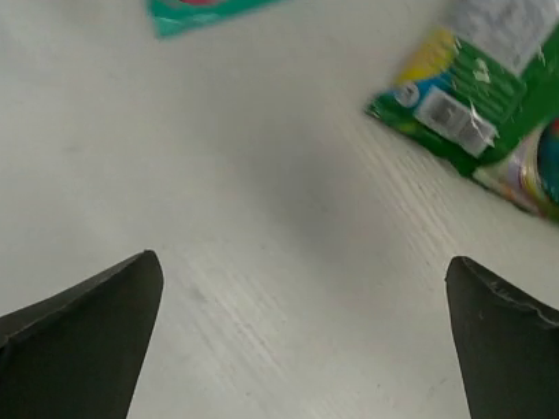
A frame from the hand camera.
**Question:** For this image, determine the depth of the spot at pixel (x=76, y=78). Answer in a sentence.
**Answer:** The spot at pixel (x=76, y=78) appears at a camera distance of 0.297 meters.

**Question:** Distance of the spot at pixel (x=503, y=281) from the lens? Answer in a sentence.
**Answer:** The z-distance from the camera to the spot at pixel (x=503, y=281) is 0.117 meters.

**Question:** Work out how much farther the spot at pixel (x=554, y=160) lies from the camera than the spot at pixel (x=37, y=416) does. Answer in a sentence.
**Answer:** Taking the spot at pixel (x=37, y=416) as the reference, the spot at pixel (x=554, y=160) is farther away by 0.154 meters.

